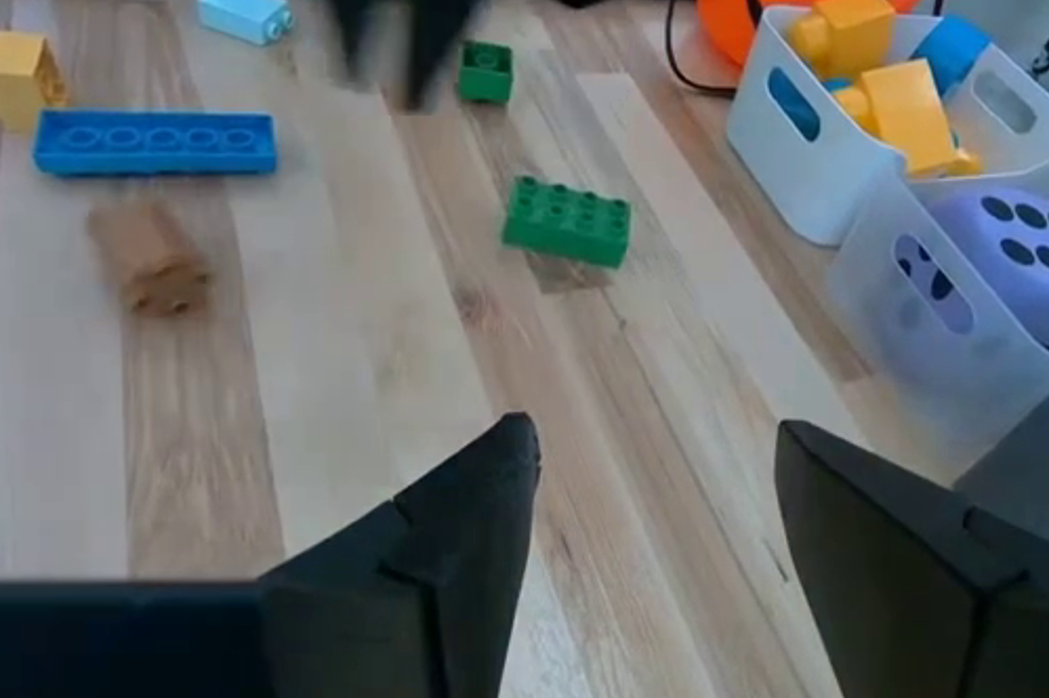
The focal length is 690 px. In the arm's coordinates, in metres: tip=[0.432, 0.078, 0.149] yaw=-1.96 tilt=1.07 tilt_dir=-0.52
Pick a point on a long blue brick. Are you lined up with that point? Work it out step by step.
Long blue brick: pixel (154, 141)
Going straight down, the gripper lands at: (512, 684)
Gap right in the picture ≈ -0.192 m
Gap up in the picture ≈ 0.220 m
Picture right, in the arm's axes = (cos(yaw), sin(yaw)) = (cos(-1.96), sin(-1.96)) = (-0.379, -0.925)
Picture up, in the arm's axes = (-sin(yaw), cos(yaw)) = (0.925, -0.379)
Move = gap right × picture right + gap up × picture up = -0.192 × (-0.379, -0.925) + 0.220 × (0.925, -0.379) = (0.276, 0.094) m
Target = tip + move = (0.432, 0.078) + (0.276, 0.094) = (0.708, 0.172) m
Distance to move = √(0.276² + 0.094²) = 0.292 m
Lined up (within 0.02 m)? 0.292 ≥ 0.02, so no
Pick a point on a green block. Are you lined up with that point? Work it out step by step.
Green block: pixel (566, 223)
Going straight down, the gripper lands at: (512, 684)
Gap right in the picture ≈ 0.007 m
Gap up in the picture ≈ 0.208 m
Picture right, in the arm's axes = (cos(yaw), sin(yaw)) = (cos(-1.96), sin(-1.96)) = (-0.379, -0.925)
Picture up, in the arm's axes = (-sin(yaw), cos(yaw)) = (0.925, -0.379)
Move = gap right × picture right + gap up × picture up = 0.007 × (-0.379, -0.925) + 0.208 × (0.925, -0.379) = (0.190, -0.085) m
Target = tip + move = (0.432, 0.078) + (0.190, -0.085) = (0.622, -0.007) m
Distance to move = √(0.190² + (-0.085)²) = 0.208 m
Lined up (within 0.02 m)? 0.208 ≥ 0.02, so no
